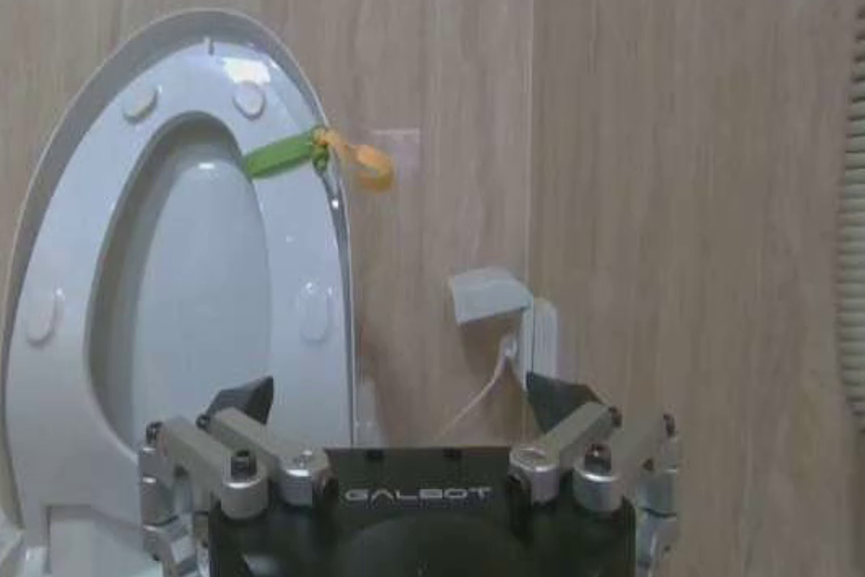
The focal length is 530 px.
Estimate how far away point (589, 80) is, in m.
0.681
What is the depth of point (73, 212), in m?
0.585
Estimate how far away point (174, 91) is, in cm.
61.5
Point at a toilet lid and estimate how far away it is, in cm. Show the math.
Location: (173, 280)
Opposite edges: (10, 282), (348, 264)
Apparent span = √((348 - 10)² + (282 - 264)²) = 338 px
Real span ≈ 36.6 cm
Depth = focal length × real span / apparent span = 530 × 36.6 / 338 = 57.4 cm
